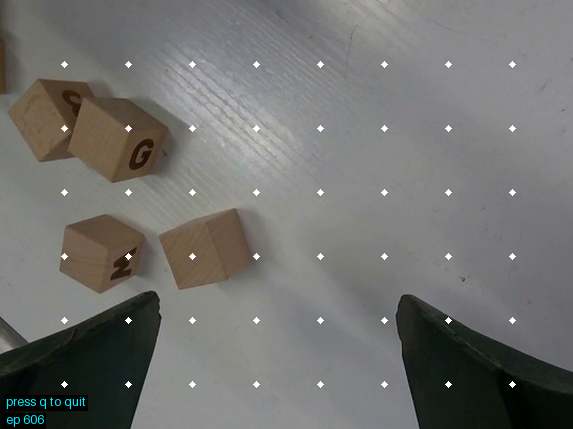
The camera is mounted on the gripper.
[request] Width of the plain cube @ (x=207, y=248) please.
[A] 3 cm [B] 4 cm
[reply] B
